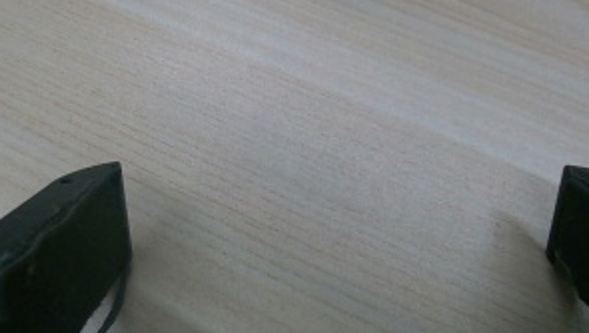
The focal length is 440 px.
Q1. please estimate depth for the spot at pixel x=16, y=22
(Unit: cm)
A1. I'd estimate 12.8 centimeters.

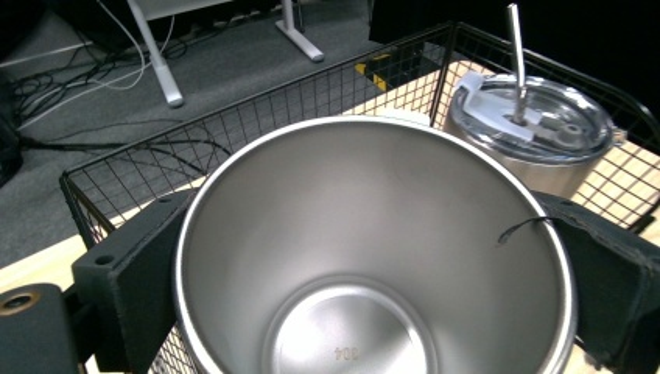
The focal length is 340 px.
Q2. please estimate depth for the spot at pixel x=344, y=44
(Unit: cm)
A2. I'd estimate 185.6 centimeters.

